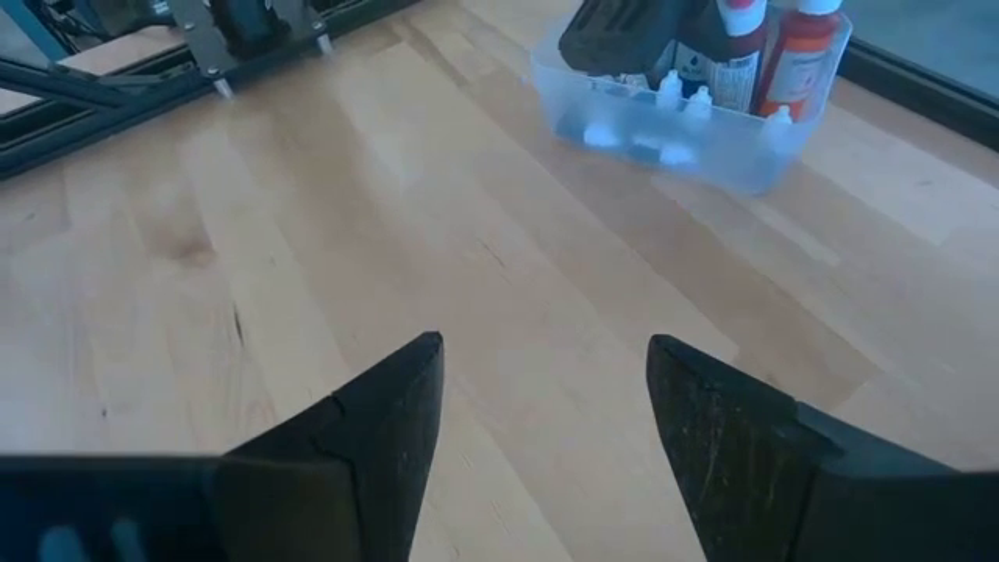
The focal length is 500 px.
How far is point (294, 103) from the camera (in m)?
0.461
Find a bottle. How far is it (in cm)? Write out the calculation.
Location: (809, 25)
Edges: (775, 49), (822, 65)
Size in pixels = √((822 − 775)² + (65 − 49)²) = 50 px
True size ≈ 3.1 cm
Distance = focal length × true size ÷ size in pixels = 500 × 3.1 ÷ 50 = 31.0 cm
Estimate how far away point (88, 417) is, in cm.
29.9
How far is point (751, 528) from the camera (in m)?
0.070
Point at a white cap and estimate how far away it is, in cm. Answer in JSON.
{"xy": [743, 25], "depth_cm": 29.8}
